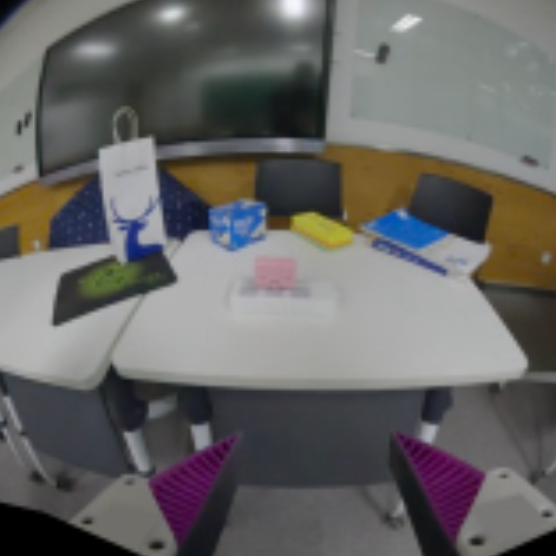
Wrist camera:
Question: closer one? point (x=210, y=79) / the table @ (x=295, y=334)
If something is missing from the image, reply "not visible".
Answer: table @ (x=295, y=334)

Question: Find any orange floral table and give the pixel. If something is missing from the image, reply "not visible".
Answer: not visible

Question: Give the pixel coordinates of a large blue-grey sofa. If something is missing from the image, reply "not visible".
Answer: not visible

